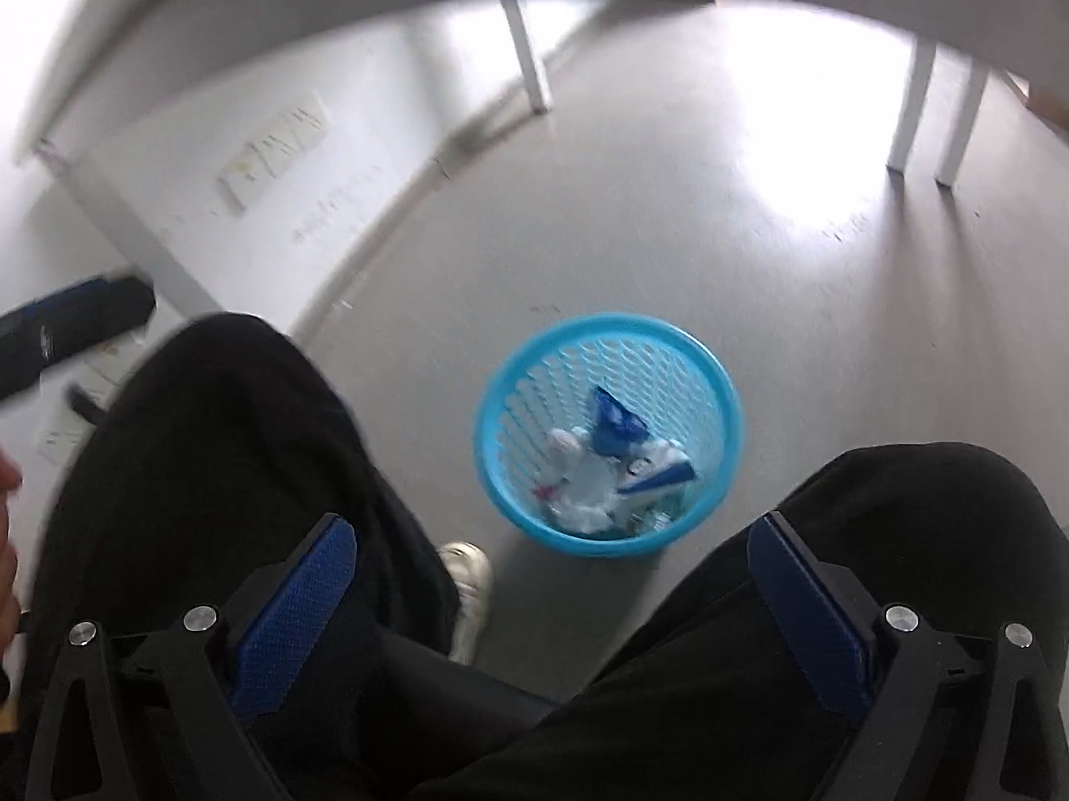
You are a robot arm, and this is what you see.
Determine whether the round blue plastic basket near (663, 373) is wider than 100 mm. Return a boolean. true
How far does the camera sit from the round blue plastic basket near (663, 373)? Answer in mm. 575
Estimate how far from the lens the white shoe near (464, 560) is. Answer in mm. 642
